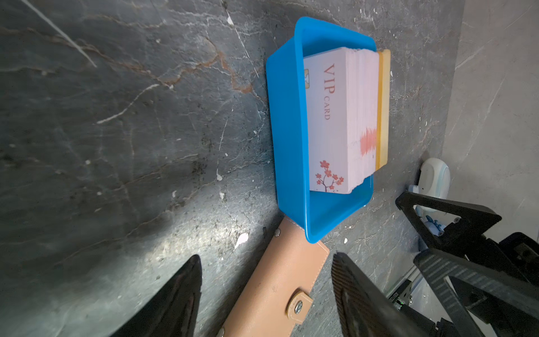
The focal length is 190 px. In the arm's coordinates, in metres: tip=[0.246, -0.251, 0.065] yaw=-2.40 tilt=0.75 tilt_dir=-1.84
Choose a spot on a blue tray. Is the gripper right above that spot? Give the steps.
Blue tray: at (287, 139)
Going straight down, the gripper lands at: (226, 232)
Offset right in the image ≈ 0.032 m
Offset up in the image ≈ 0.060 m
Image right, in the arm's axes = (cos(yaw), sin(yaw)) = (cos(-2.40), sin(-2.40)) = (-0.737, -0.675)
Image up, in the arm's axes = (-sin(yaw), cos(yaw)) = (0.675, -0.737)
Move = offset right · image right + offset up · image up = 0.032 · (-0.737, -0.675) + 0.060 · (0.675, -0.737) = (0.017, -0.066) m
Goal = tip + move = (0.246, -0.251) + (0.017, -0.066) = (0.263, -0.317) m
Length of the move = √(0.017² + (-0.066)²) = 0.068 m
Lined up (within 0.02 m)? 0.068 ≥ 0.02, so no
